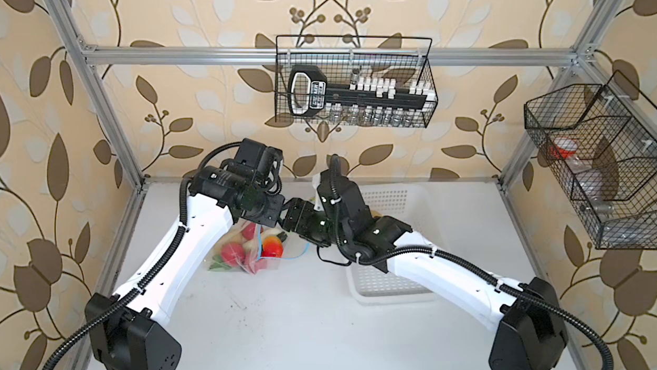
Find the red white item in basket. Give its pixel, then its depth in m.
(563, 148), 0.819 m
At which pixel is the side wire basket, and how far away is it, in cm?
(603, 151), 82.0 cm
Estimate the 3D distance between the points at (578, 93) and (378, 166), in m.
0.530
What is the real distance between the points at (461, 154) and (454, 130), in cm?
10.8
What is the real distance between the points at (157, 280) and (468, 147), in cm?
101.7
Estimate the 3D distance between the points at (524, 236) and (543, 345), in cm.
75.7
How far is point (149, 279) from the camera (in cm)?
47.3
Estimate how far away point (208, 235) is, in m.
0.522
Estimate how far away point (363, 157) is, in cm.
119.4
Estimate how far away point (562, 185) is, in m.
0.791
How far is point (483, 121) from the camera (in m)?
1.089
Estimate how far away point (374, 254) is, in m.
0.599
